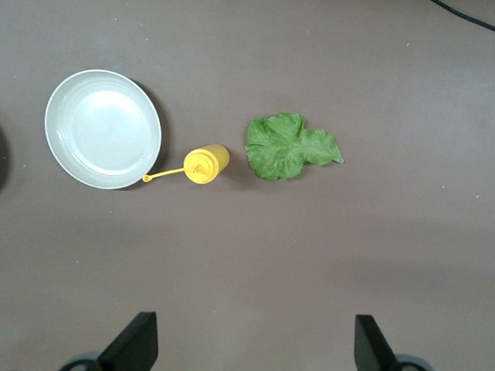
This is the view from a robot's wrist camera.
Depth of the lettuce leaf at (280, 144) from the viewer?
~58.2cm.

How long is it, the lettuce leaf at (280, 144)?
~14.9cm.

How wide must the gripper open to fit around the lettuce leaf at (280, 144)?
~10.3cm.

